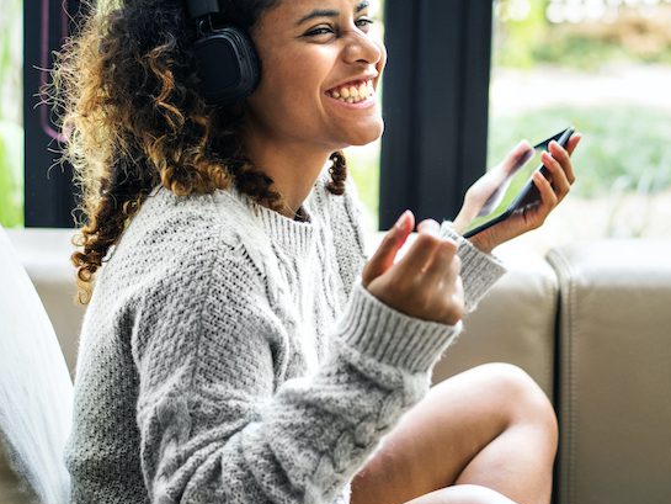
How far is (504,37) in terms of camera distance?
7.39ft

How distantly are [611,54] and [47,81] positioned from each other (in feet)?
3.16

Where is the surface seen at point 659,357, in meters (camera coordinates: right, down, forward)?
(0.47, 0.15, 1.86)

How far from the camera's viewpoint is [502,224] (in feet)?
5.08

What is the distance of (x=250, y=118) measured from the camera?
143 centimetres

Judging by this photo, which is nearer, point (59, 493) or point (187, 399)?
point (187, 399)

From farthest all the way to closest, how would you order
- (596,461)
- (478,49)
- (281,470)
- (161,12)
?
(478,49) > (596,461) > (161,12) > (281,470)

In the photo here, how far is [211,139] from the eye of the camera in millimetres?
1382

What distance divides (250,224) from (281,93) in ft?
0.51

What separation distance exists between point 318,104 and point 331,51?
0.06 m

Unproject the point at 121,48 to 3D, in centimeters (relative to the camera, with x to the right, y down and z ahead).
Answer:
(-23, -22, 140)

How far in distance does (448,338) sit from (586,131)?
1222 mm

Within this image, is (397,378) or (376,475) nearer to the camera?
(397,378)

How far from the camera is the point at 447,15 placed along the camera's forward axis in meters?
2.20

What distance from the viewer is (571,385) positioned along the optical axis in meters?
1.87

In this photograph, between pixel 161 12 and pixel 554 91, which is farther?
pixel 554 91

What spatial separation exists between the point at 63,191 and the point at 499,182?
36.6 inches

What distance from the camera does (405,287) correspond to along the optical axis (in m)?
1.14

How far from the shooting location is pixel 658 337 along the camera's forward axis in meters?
1.86

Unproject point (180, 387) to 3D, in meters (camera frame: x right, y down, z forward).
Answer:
(-0.14, 0.12, 1.17)

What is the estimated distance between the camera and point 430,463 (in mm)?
1637

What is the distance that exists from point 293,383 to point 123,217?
1.12ft

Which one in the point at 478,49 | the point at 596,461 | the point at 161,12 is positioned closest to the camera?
the point at 161,12
